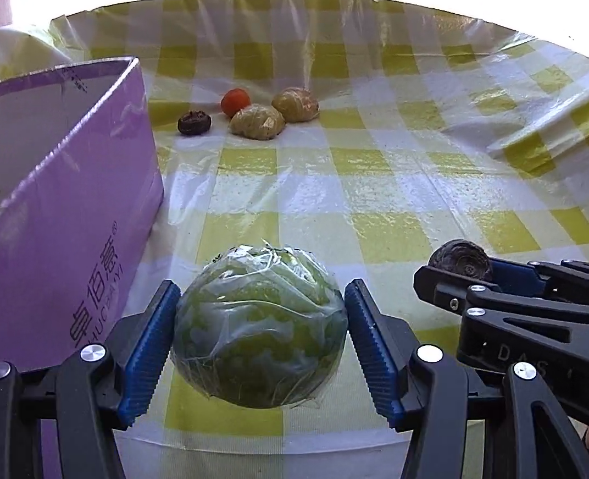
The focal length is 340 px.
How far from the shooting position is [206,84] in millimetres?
430

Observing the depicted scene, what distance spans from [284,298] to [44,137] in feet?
0.93

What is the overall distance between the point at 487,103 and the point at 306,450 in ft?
1.53

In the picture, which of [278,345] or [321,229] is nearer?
[278,345]

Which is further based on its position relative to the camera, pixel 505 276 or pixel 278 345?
pixel 505 276

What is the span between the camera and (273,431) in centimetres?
14.5

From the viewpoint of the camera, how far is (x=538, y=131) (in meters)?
0.33

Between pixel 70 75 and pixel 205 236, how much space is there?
18.1 cm

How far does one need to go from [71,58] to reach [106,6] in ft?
0.38

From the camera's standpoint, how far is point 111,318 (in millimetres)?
167

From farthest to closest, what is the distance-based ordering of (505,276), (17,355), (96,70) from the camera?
(96,70), (505,276), (17,355)

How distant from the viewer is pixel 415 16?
439 mm

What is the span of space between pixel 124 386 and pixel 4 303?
0.166 feet

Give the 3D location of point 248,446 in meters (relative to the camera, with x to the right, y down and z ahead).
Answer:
(-0.019, 0.098, 0.137)

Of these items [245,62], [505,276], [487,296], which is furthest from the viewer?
[245,62]

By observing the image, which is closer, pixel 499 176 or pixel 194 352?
pixel 194 352

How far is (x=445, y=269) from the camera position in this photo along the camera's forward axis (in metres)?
0.17

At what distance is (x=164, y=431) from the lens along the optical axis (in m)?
0.14

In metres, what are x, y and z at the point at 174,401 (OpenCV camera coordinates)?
(-0.058, 0.083, 0.150)

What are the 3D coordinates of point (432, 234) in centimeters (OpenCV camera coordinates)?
(11.1, -0.2, 25.6)

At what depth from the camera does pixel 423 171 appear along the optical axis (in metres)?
0.33

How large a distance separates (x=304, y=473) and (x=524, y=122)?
45.2 cm

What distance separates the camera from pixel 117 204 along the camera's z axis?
16.9 cm
